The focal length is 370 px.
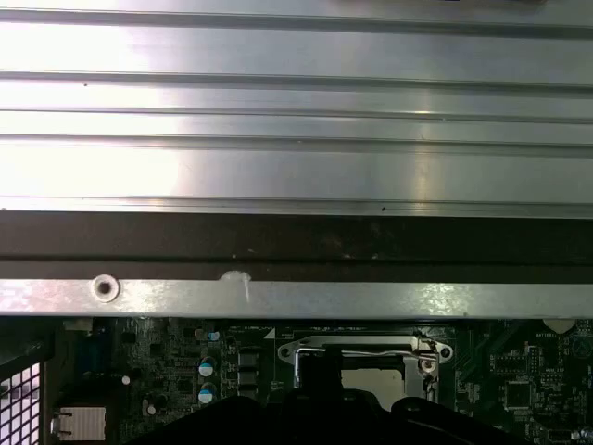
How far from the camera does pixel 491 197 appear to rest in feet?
0.80

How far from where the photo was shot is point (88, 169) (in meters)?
0.23

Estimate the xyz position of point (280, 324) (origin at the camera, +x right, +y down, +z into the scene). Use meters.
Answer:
(-0.009, 0.057, 0.215)

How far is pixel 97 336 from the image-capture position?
209 mm

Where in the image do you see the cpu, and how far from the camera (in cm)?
[375,375], 20.8 cm

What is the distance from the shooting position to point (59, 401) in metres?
0.18

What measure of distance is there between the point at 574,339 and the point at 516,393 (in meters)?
0.05

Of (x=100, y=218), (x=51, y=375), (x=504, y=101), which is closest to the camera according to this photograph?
(x=100, y=218)

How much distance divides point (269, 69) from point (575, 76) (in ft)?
0.66

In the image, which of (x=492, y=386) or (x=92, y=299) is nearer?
(x=92, y=299)

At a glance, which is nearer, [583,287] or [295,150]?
[583,287]

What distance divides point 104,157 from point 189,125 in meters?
0.06

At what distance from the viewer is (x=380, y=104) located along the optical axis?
0.779ft

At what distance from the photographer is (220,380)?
0.21 m

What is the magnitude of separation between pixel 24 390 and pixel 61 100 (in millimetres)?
168

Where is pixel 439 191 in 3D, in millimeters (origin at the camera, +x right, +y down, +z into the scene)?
(95, -24, 242)

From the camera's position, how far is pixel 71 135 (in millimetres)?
228

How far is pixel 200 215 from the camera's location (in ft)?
0.21
